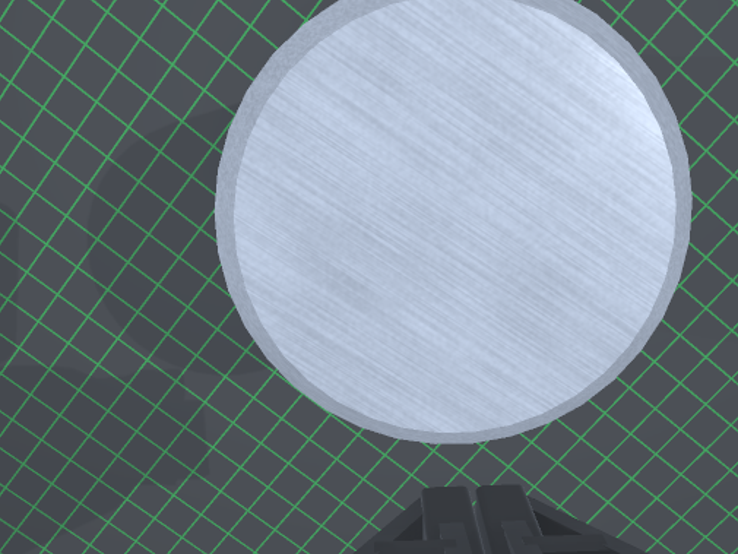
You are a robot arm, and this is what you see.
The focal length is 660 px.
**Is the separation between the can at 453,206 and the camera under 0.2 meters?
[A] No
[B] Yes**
[B]

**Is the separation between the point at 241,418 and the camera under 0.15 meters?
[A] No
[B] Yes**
[A]

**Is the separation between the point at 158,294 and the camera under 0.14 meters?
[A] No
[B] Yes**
[A]

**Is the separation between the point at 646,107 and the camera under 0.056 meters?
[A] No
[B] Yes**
[A]

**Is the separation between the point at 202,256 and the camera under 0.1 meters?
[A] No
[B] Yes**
[A]

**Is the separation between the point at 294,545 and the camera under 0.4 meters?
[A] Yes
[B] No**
[A]

